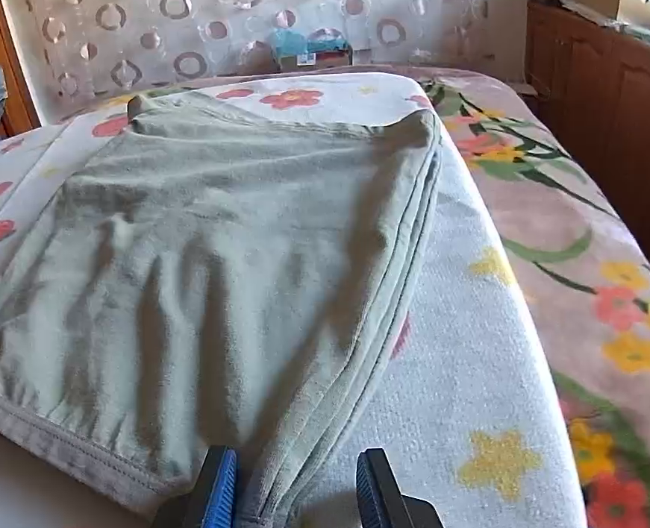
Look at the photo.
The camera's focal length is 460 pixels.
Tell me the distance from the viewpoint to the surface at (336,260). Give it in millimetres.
211 millimetres

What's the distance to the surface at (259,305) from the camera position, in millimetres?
188 millimetres

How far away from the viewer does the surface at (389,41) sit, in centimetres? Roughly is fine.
197 centimetres

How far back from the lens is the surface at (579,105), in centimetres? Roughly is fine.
159 centimetres

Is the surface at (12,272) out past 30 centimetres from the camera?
No

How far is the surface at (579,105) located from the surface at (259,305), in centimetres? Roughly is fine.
187 centimetres

